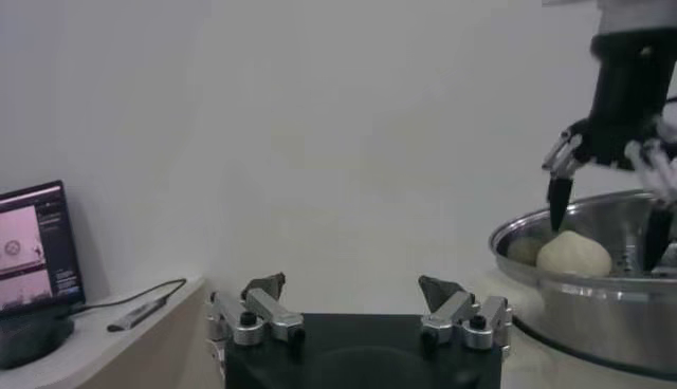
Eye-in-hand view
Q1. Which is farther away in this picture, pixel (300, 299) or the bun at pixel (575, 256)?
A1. Pixel (300, 299), it's more distant.

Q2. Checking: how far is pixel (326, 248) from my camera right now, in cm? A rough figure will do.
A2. It's about 70 centimetres away.

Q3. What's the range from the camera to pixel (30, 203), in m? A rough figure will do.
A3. Maybe 0.70 metres.

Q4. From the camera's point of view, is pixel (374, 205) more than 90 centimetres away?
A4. No

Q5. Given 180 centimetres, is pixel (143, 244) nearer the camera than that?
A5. Yes

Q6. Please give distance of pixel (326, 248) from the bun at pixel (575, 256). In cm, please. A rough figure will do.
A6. I'd say 42 centimetres.

